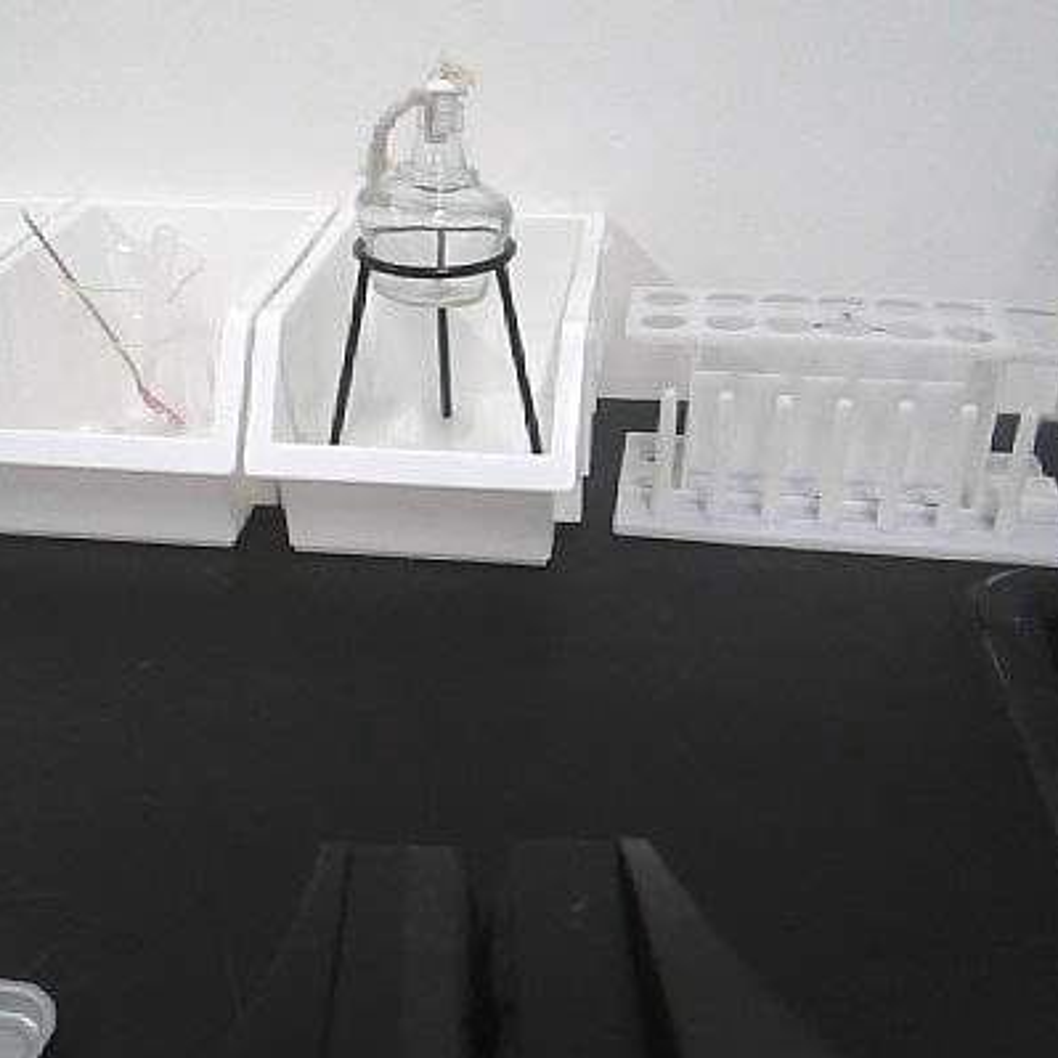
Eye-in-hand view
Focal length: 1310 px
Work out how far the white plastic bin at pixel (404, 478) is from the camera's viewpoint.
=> 595 mm
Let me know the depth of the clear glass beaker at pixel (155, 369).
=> 739 mm
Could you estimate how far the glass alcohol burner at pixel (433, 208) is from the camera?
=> 627 mm
